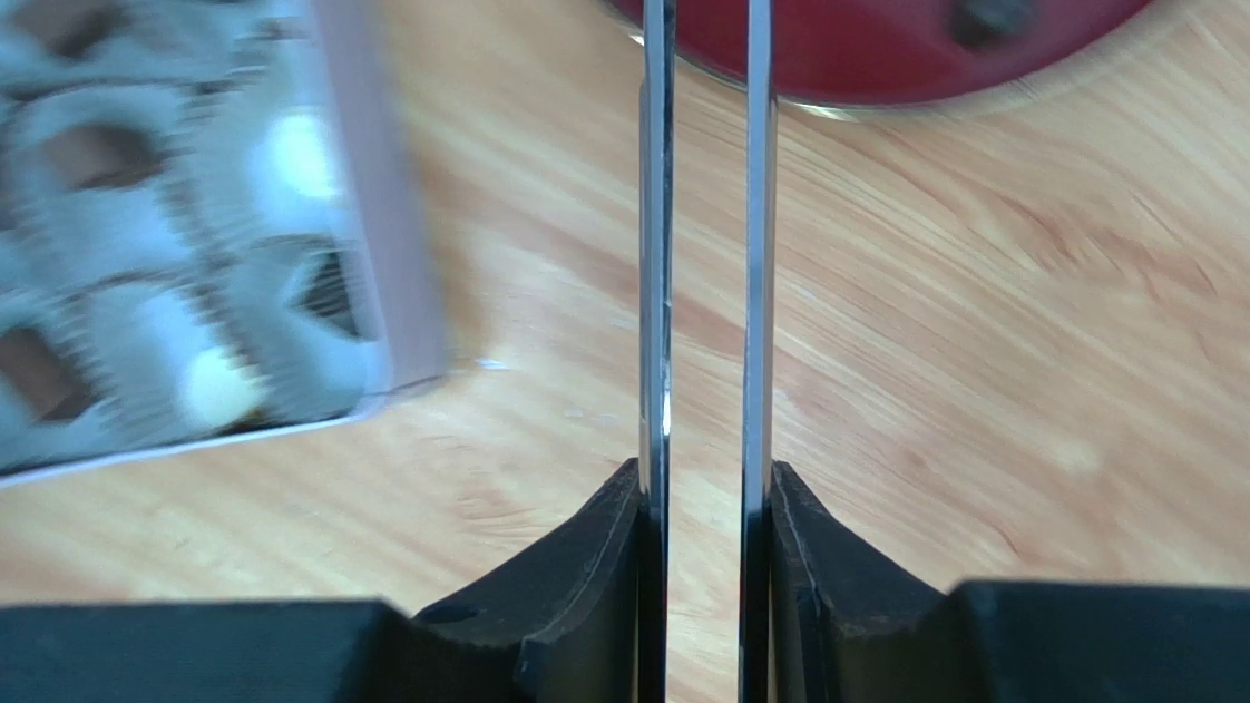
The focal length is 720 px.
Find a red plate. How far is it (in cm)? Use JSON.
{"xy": [869, 51], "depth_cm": 26.6}
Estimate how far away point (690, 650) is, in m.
0.304
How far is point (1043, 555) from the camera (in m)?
0.298
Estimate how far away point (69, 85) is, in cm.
24.3
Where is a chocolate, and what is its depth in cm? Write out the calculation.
Position in the image: (101, 155)
Opposite edges: (101, 123), (103, 187)
Span in pixels = sqrt((103 - 101)^2 + (187 - 123)^2) = 64 px
True span: about 2.1 cm
Depth = focal length * true span / span in pixels = 720 * 2.1 / 64 = 23.6 cm
